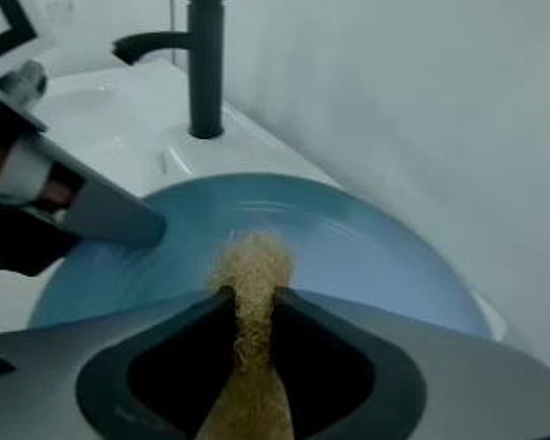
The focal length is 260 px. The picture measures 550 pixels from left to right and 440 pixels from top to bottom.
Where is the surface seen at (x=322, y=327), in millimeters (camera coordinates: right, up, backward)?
(14, -33, -79)

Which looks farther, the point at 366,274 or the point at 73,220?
the point at 366,274

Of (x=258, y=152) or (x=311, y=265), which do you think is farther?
(x=258, y=152)

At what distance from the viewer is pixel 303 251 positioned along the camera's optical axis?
0.198m

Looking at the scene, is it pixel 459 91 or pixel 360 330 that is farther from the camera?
pixel 459 91

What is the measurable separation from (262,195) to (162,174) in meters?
0.170

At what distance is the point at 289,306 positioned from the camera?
9.5 cm

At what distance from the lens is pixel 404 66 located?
0.179 metres

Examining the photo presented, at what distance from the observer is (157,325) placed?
0.241 ft

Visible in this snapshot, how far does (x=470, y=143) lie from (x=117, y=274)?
25.9 cm

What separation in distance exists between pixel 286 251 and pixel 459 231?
168 millimetres

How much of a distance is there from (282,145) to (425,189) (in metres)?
0.159

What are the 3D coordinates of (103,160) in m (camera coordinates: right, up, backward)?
(-0.305, 0.095, -0.397)

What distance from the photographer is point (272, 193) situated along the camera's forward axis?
0.202 meters

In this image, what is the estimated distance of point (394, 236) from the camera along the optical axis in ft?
0.612

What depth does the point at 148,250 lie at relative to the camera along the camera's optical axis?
0.160 m

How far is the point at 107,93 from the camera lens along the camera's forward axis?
387 mm

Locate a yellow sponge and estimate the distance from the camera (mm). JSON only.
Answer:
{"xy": [255, 279], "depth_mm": 112}
